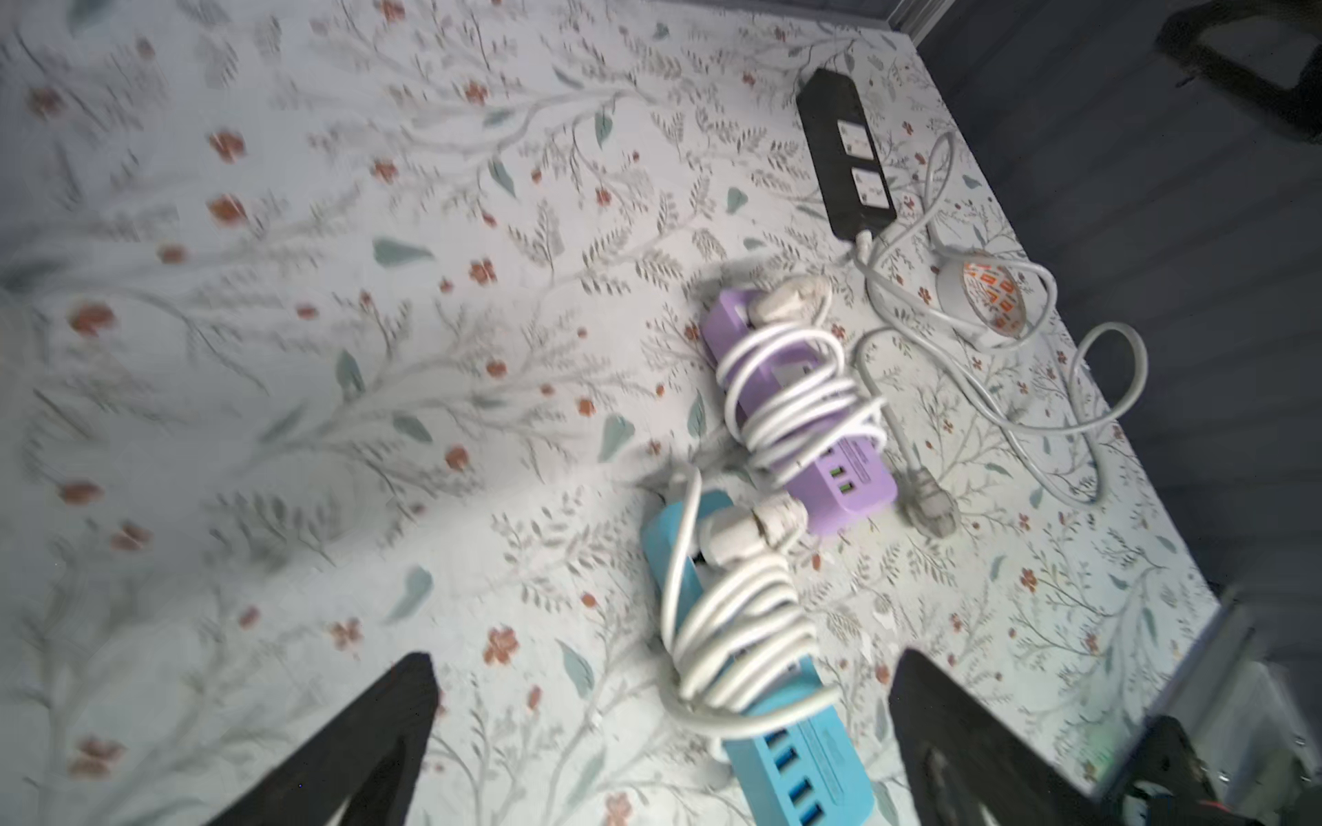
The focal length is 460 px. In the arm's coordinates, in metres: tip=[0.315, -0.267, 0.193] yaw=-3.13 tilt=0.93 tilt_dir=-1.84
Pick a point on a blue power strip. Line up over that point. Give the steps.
Blue power strip: pixel (801, 772)
Going straight down, the gripper lands at: (549, 645)
Gap right in the picture ≈ 0.109 m
Gap up in the picture ≈ -0.049 m
Picture right, in the arm's axes = (cos(yaw), sin(yaw)) = (cos(-3.13), sin(-3.13)) = (-1.000, -0.012)
Picture up, in the arm's axes = (-sin(yaw), cos(yaw)) = (0.012, -1.000)
Move = gap right · picture right + gap up · picture up = 0.109 · (-1.000, -0.012) + (-0.049) · (0.012, -1.000) = (-0.110, 0.048) m
Target = tip + move = (0.315, -0.267) + (-0.110, 0.048) = (0.205, -0.219) m
Length of the move = √((-0.110)² + 0.048²) = 0.120 m
Lined up before the move (within 0.02 m)? 0.120 ≥ 0.02, so no
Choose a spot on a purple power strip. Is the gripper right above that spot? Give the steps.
Purple power strip: pixel (842, 486)
Going straight down, the gripper lands at: (549, 645)
Gap right in the picture ≈ 0.145 m
Gap up in the picture ≈ 0.075 m
Picture right, in the arm's axes = (cos(yaw), sin(yaw)) = (cos(-3.13), sin(-3.13)) = (-1.000, -0.012)
Picture up, in the arm's axes = (-sin(yaw), cos(yaw)) = (0.012, -1.000)
Move = gap right · picture right + gap up · picture up = 0.145 · (-1.000, -0.012) + 0.075 · (0.012, -1.000) = (-0.144, -0.077) m
Target = tip + move = (0.315, -0.267) + (-0.144, -0.077) = (0.171, -0.344) m
Length of the move = √((-0.144)² + (-0.077)²) = 0.163 m
Lined up (within 0.02 m)? 0.163 ≥ 0.02, so no
